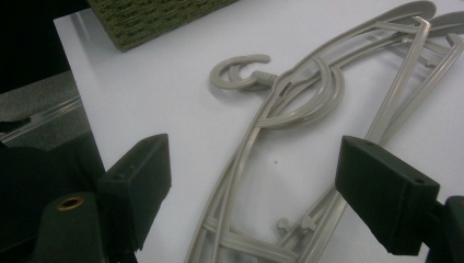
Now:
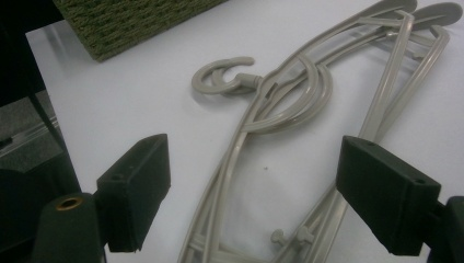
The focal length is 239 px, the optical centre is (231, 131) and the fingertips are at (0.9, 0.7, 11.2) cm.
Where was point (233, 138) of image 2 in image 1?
[247, 132]
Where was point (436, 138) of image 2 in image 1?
[440, 144]
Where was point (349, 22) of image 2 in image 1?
[366, 26]
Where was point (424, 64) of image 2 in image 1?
[436, 71]
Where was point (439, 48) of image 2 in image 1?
[453, 57]
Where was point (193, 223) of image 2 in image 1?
[207, 206]
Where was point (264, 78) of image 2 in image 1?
[279, 77]
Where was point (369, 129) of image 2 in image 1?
[375, 132]
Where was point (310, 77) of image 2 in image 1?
[323, 78]
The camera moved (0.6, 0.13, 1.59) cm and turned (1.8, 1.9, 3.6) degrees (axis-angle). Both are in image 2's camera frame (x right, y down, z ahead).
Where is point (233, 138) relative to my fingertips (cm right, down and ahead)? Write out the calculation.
Same point in image 1: (247, 132)
Lens distortion: small
Without the rotation = (247, 132) rotated by (-1.8, -1.9, -3.6) degrees = (239, 139)
Shift in x = 239 - 233 = 6 px, too small to triangulate
Depth ≈ 20.5 cm
Right of the camera = (x - centre x) × depth / focal length = (233 - 231) × 20.5 / 239 = 0.2 cm
Down from the camera = (y - centre y) × depth / focal length = (138 - 131) × 20.5 / 239 = 0.6 cm
Offset = (right, down, depth) - fingertips = (0.2, 0.6, 20.5) - (0.9, 0.7, 11.2) = (-0.7, -0.1, 9.3) cm
Between the fingers? no
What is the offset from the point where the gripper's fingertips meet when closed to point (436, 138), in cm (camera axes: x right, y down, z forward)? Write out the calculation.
Same point in image 1: (440, 144)
Lens distortion: small
Without the rotation = (440, 144) rotated by (-1.8, -1.9, -3.6) degrees = (427, 139)
Shift in x = 427 - 436 = -9 px, too small to triangulate
Depth ≈ 19.9 cm
Right of the camera = (x - centre x) × depth / focal length = (436 - 231) × 19.9 / 239 = 17.1 cm
Down from the camera = (y - centre y) × depth / focal length = (138 - 131) × 19.9 / 239 = 0.6 cm
Offset = (right, down, depth) - fingertips = (17.1, 0.6, 19.9) - (0.9, 0.7, 11.2) = (16.2, -0.1, 8.7) cm
Between the fingers? no
